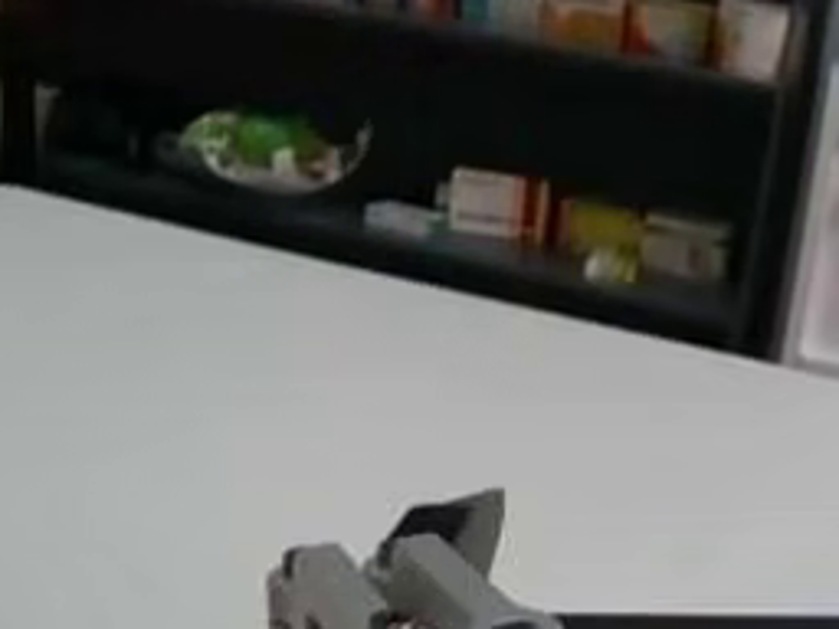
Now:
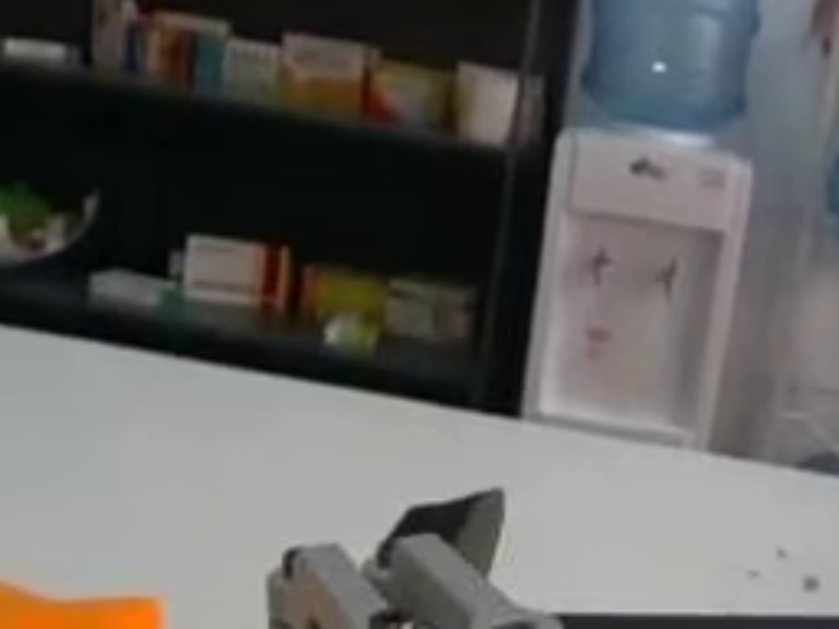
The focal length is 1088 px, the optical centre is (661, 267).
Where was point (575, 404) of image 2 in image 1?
[836, 349]
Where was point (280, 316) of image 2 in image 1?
[538, 248]
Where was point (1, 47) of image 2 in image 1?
out of view
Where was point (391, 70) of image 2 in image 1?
[652, 4]
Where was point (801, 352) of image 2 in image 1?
out of view
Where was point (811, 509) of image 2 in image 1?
out of view
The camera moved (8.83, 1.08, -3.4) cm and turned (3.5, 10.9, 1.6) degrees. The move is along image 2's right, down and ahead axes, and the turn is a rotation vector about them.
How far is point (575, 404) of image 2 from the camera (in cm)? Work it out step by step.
In image 1: (836, 349)
Lens distortion: small
With the camera's turn undone = (836, 349) rotated by (-3.5, -10.9, -1.6) degrees = (631, 413)
Parallax in x = 631 - 575 = 56 px
Pixels from centre = 631 - 661 = -30 px
Depth = (focal length * move right - pixels from centre * move ahead) / parallax = (1088 * 8.83 - (-30) * (-3.4)) / 56 = (9607.04 - 102) / 56 = 9505.04 / 56 = 169.7 cm
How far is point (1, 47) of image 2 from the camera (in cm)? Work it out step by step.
In image 1: out of view, so can't triangulate
Depth ≈ 185.3 cm
